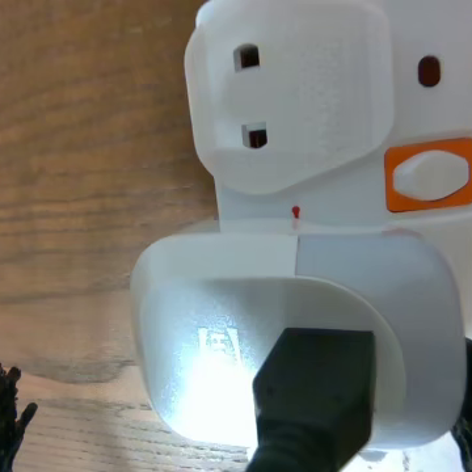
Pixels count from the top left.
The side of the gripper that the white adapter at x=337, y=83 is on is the right.
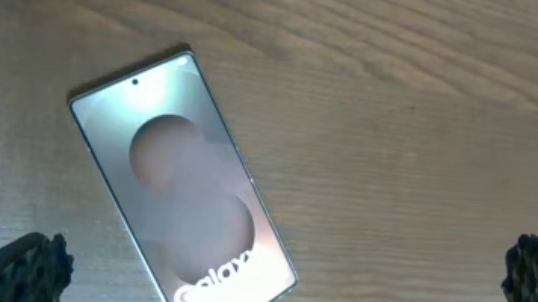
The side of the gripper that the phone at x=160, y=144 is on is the left.
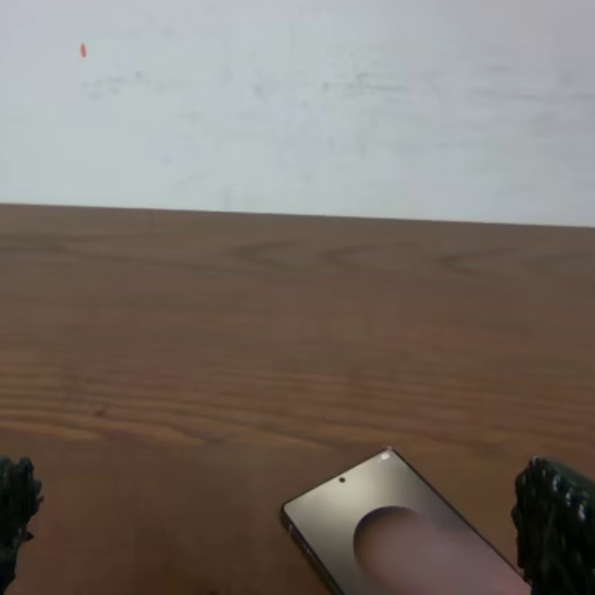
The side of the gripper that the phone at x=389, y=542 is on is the right.
